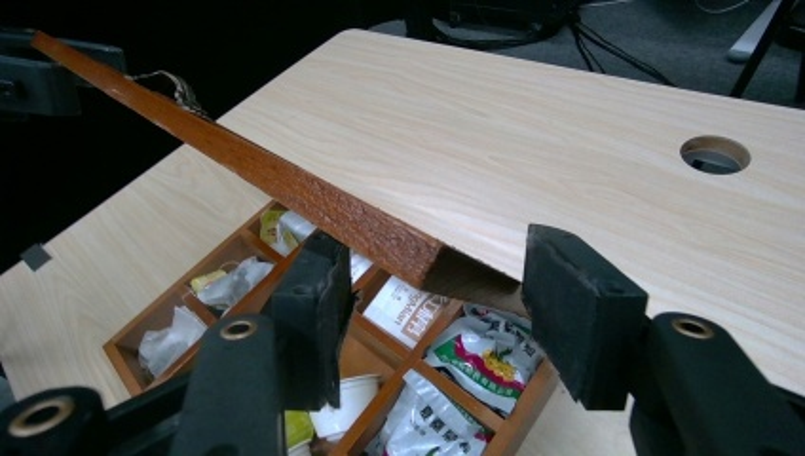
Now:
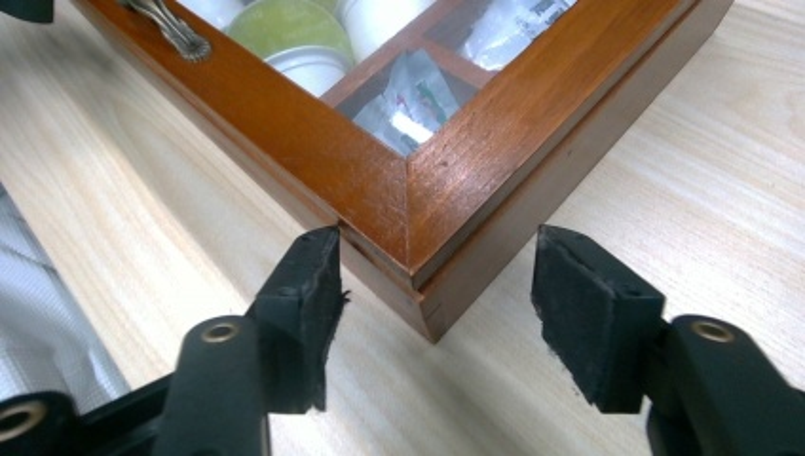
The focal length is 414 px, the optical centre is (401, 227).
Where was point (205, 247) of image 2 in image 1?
out of view
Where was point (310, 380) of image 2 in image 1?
on the gripper
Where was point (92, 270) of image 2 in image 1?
out of view
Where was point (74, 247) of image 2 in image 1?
out of view
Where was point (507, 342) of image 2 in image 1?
out of view
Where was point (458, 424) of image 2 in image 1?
out of view
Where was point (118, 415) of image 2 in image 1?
on the gripper
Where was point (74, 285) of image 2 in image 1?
out of view
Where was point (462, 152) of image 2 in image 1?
out of view
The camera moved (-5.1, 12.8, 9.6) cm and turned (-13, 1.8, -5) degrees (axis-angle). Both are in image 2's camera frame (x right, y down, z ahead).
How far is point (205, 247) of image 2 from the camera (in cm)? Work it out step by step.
In image 1: out of view, so can't triangulate
Depth by eye ≈ 17.2 cm
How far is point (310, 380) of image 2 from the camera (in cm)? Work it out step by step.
In image 1: it moves with the camera, so can't triangulate
Depth by eye ≈ 7.1 cm
